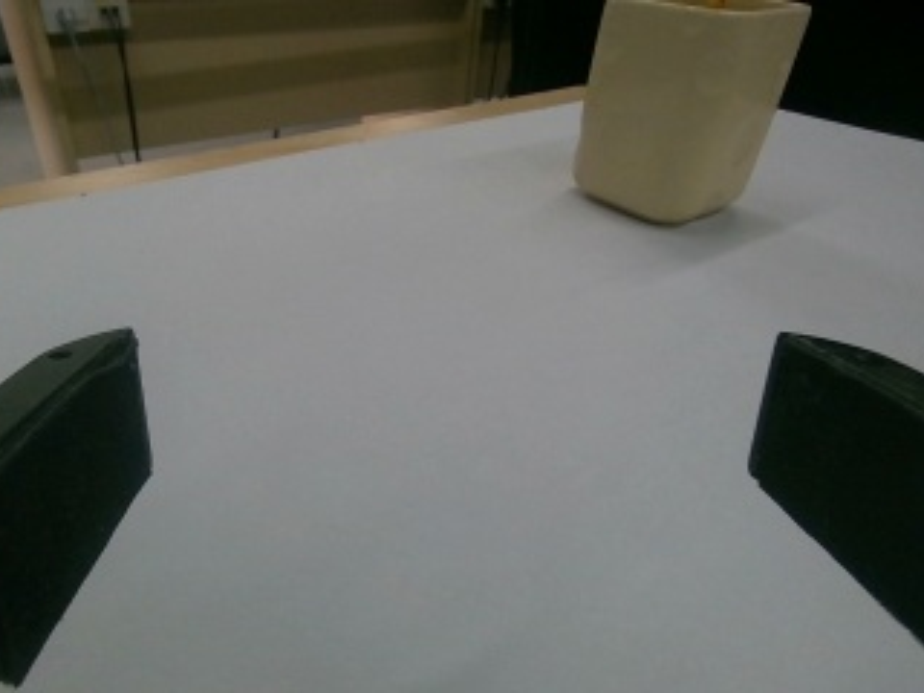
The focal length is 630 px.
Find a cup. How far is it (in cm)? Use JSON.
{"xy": [691, 59], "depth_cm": 30.2}
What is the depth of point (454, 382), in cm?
23.8
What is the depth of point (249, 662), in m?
0.15
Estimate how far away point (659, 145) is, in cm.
33.1
